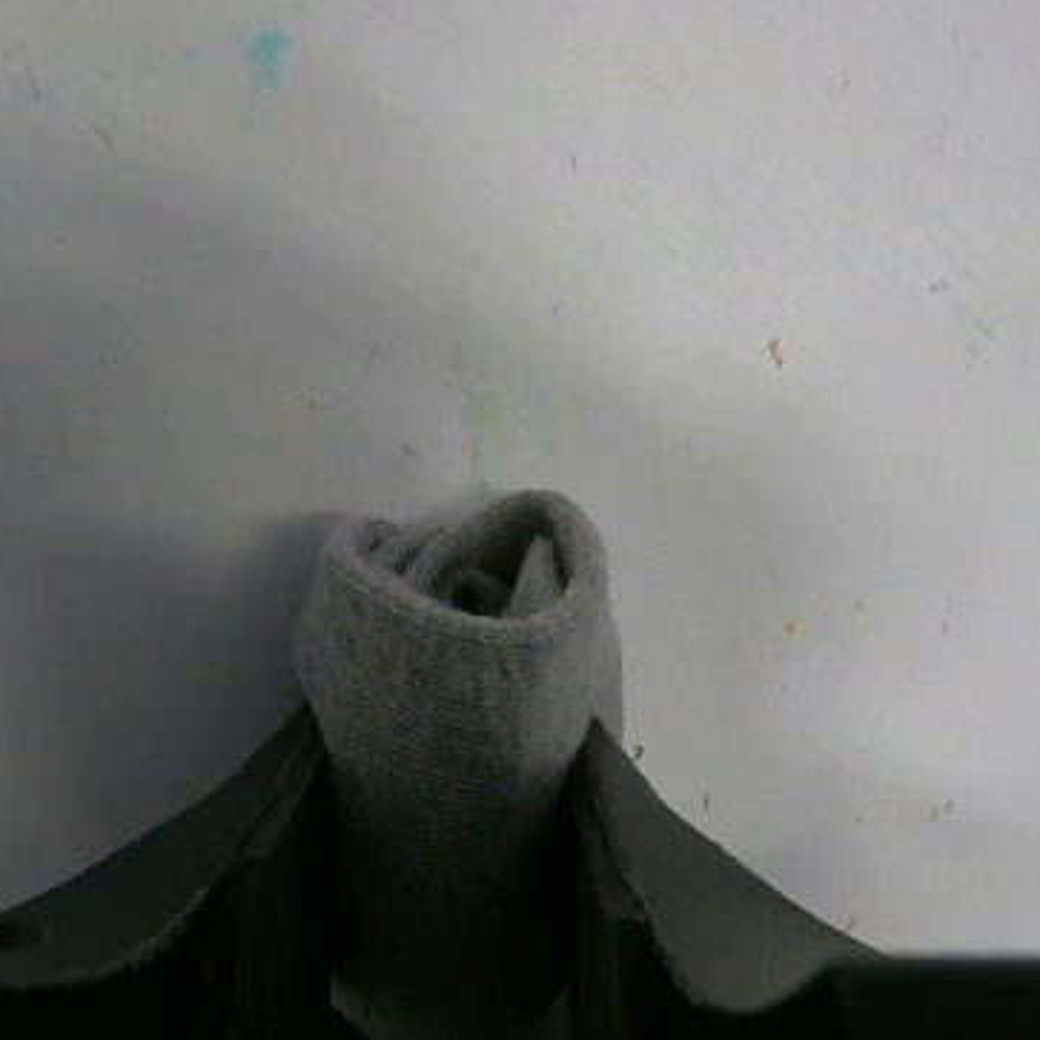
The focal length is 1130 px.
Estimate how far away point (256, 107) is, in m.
0.131
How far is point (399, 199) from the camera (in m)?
0.145
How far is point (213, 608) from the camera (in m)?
0.145
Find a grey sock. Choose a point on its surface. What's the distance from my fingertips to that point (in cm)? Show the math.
Where the fingertips would meet: pixel (458, 734), depth ≈ 14.9 cm
Grey sock: pixel (459, 651), depth ≈ 11.8 cm
Ahead = object depth - fingertip depth = 11.8 - 14.9 = -3.1 cm
Right of the fingertips ≈ 0.1 cm
Down from the fingertips ≈ -1.2 cm
Total distance = √(ahead² + right² + down²) = √((-3.1)² + 0.1² + (-1.2)²) = 3.3 cm
